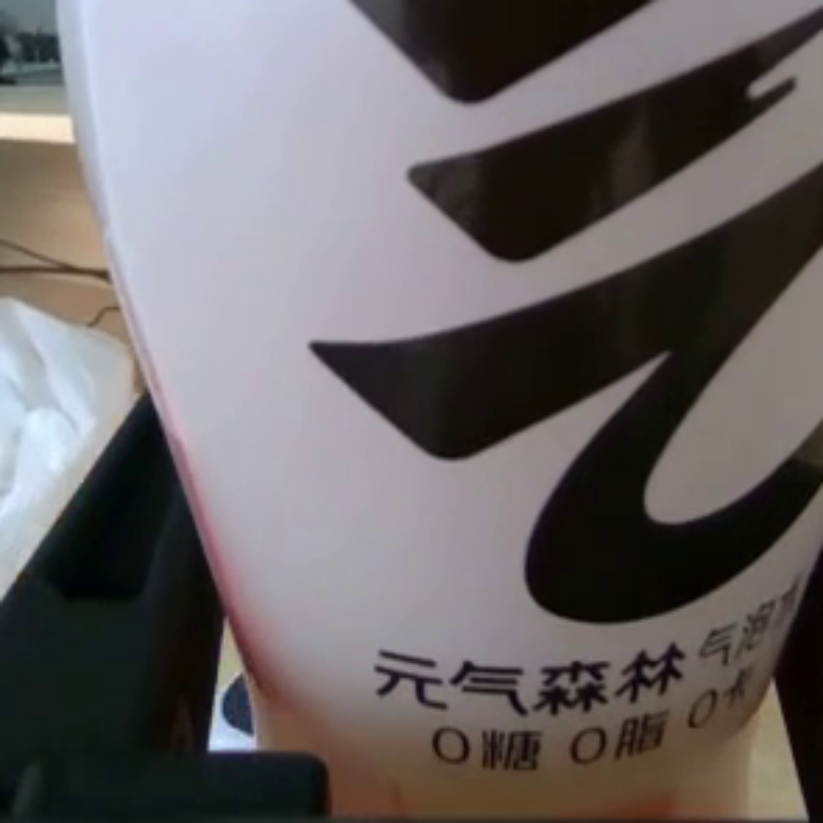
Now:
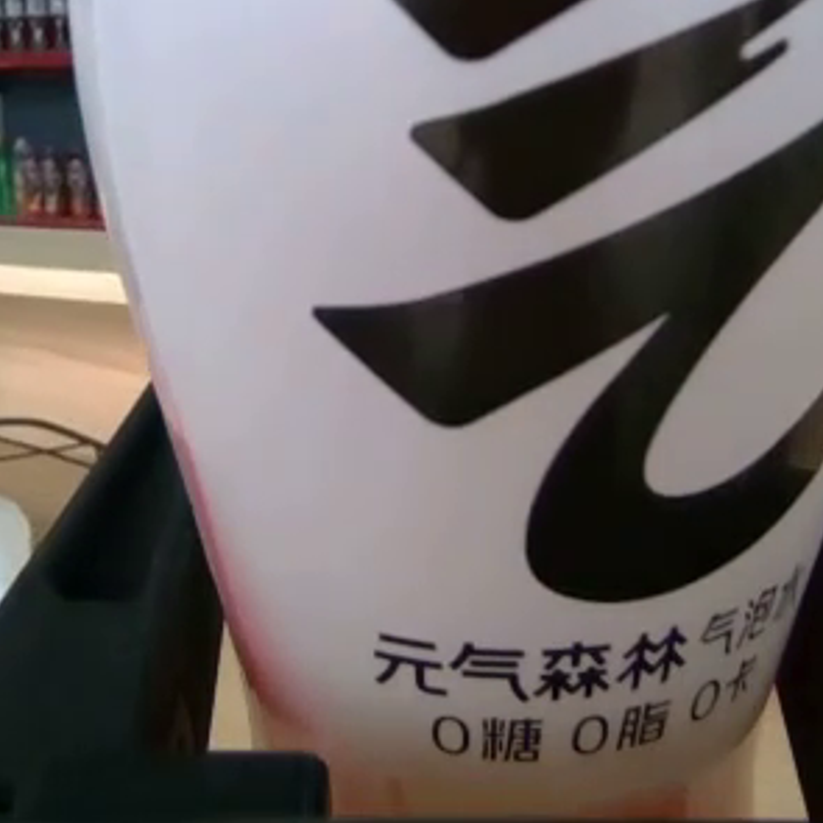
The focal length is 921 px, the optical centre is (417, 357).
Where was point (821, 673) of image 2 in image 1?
on the gripper
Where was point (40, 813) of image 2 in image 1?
on the gripper
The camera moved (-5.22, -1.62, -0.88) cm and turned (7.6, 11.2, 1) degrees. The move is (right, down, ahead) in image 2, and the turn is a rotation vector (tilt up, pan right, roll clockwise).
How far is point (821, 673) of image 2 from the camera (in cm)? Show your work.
In image 1: it moves with the camera, so can't triangulate
Depth ~ 8.6 cm
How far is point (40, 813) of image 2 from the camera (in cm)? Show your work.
In image 1: it moves with the camera, so can't triangulate
Depth ~ 6.0 cm
